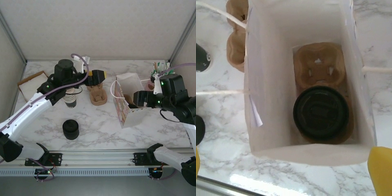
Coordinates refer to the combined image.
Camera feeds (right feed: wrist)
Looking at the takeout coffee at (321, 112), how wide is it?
86 millimeters
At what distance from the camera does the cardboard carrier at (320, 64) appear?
448 millimeters
